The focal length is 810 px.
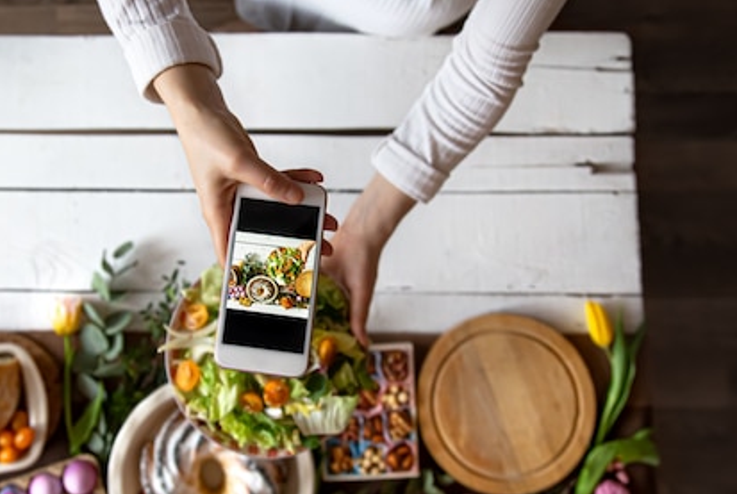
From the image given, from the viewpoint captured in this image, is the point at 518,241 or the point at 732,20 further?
the point at 732,20

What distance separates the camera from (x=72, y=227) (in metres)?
1.23

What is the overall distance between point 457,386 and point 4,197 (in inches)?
29.7

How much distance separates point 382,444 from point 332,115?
515mm

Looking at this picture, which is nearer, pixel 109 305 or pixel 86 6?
pixel 109 305

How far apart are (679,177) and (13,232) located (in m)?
1.37

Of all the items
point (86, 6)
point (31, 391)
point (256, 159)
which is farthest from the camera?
point (86, 6)

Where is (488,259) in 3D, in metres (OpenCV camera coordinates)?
(0.18, 0.02, 1.27)

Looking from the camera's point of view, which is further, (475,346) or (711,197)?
(711,197)

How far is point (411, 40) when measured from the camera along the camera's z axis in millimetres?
1307

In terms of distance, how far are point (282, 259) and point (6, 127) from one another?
2.26 feet

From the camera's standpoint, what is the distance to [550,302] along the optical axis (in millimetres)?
1266

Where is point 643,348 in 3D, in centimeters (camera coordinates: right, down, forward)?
(41, 16, 126)

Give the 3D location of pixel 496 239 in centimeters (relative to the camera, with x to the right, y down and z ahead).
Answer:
(20, -1, 128)

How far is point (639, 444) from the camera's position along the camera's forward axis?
1188 mm

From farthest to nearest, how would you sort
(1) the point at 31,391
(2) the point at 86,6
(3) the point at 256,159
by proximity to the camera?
(2) the point at 86,6, (1) the point at 31,391, (3) the point at 256,159

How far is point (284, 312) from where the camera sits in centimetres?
80

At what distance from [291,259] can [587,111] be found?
27.9 inches

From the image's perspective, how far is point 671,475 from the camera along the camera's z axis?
1.71m

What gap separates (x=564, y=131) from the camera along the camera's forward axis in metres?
1.32

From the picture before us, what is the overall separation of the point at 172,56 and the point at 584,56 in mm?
762

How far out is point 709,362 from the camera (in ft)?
5.77

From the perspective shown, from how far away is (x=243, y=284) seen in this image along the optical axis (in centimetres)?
80
